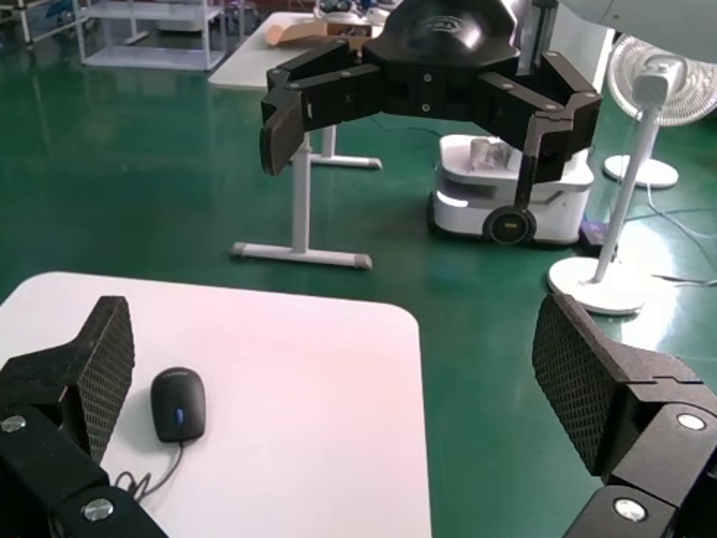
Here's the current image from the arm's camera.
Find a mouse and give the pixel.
(176, 403)

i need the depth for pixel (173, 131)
11.0 feet

